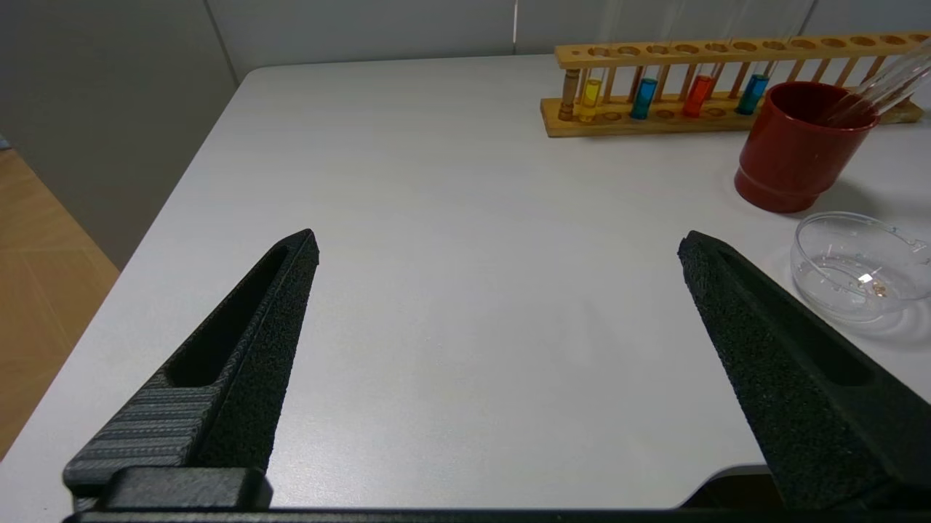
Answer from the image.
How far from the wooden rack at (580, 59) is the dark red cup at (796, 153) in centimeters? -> about 20 centimetres
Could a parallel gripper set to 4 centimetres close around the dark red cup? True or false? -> false
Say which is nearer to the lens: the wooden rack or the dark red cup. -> the dark red cup
